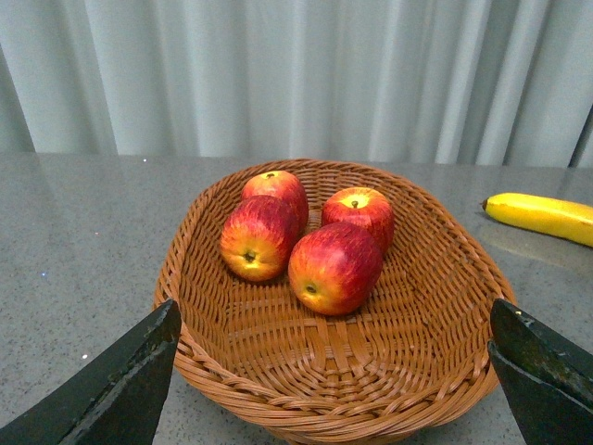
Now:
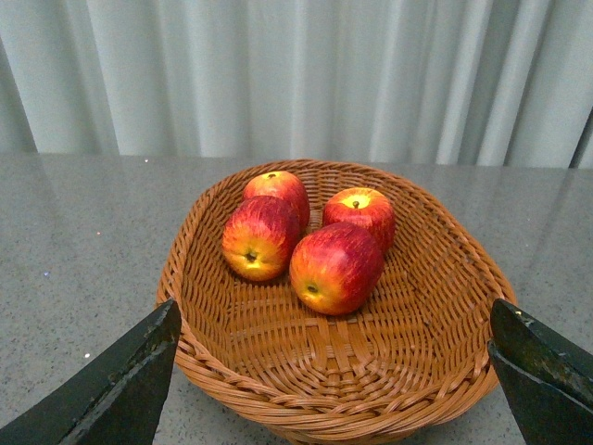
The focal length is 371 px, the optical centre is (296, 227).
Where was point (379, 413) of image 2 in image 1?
[378, 414]
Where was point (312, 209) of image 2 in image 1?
[311, 208]
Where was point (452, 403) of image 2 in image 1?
[452, 404]
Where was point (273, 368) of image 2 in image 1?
[272, 369]
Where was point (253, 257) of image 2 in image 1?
[251, 257]
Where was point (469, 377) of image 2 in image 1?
[468, 378]
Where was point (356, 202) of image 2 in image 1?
[355, 202]
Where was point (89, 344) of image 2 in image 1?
[87, 345]
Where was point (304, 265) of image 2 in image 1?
[302, 265]
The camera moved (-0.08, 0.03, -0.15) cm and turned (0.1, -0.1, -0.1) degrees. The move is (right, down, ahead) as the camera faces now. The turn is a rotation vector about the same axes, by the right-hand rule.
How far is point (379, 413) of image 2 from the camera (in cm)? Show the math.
Match in image 1: (378, 414)
Lens distortion: small
Corrected for the turn = (378, 414) rotated by (-0.1, 0.1, 0.1) degrees = (378, 415)
Shift in y = 415 - 413 = 2 px, too small to triangulate
Depth: about 16.6 cm
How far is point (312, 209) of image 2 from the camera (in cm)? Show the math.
Match in image 1: (311, 208)
Lens distortion: small
Corrected for the turn = (311, 208) rotated by (-0.1, 0.1, 0.1) degrees = (312, 209)
Shift in x = 312 - 312 = 0 px, too small to triangulate
Depth: about 45.3 cm
